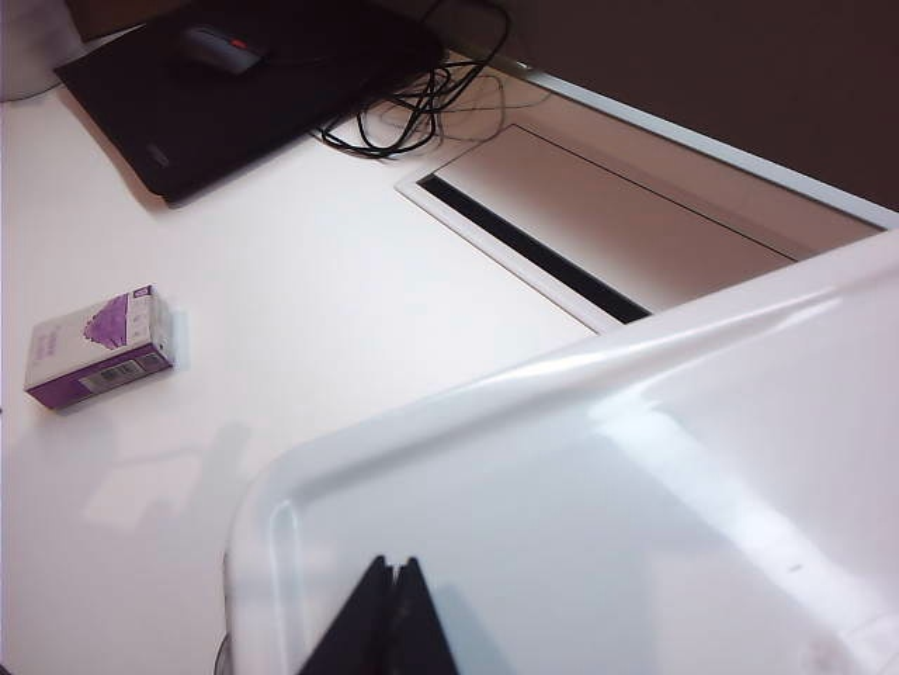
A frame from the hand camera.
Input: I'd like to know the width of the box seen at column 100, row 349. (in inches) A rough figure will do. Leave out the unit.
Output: 2
